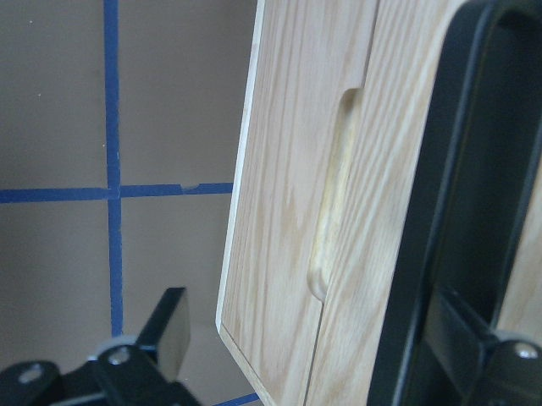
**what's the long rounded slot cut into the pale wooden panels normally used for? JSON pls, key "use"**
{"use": "gripping the panel with your fingers to open it"}

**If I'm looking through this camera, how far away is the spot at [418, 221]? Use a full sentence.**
The z-distance from the camera to the spot at [418, 221] is 133 millimeters.

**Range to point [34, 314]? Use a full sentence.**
Point [34, 314] has a depth from the camera of 314 millimeters.

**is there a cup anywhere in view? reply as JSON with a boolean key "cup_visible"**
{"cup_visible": false}

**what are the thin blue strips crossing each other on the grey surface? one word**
Tape

